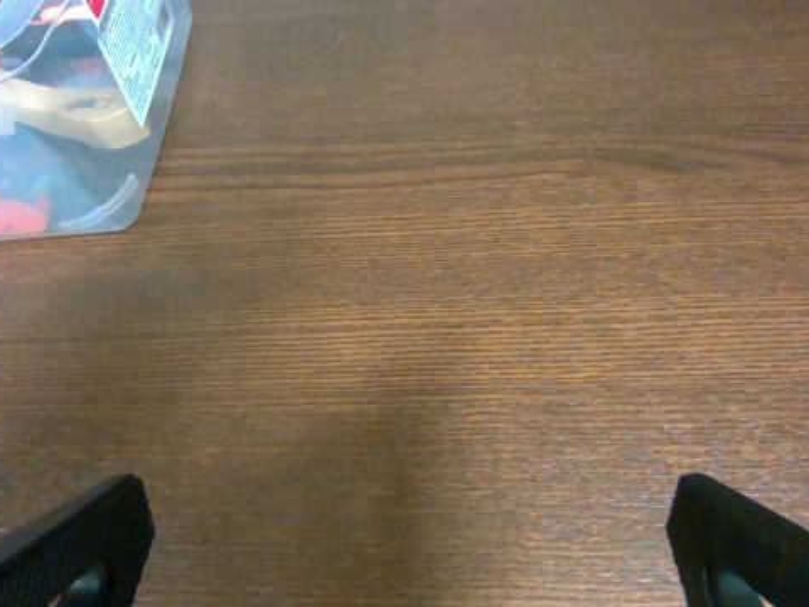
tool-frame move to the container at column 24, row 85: Left 12 cm, up 6 cm, forward 12 cm
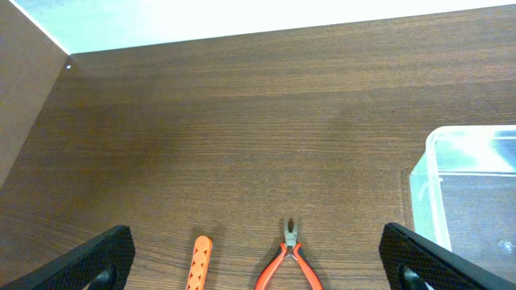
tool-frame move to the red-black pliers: Right 4 cm, down 17 cm, forward 16 cm
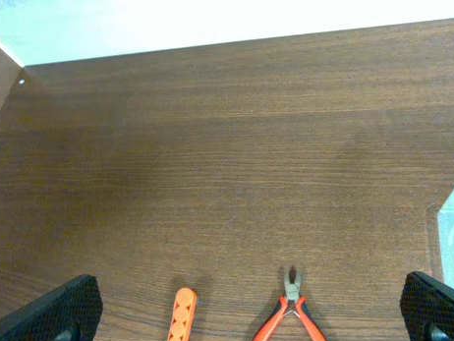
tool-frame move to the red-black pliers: Right 4 cm, down 17 cm, forward 16 cm
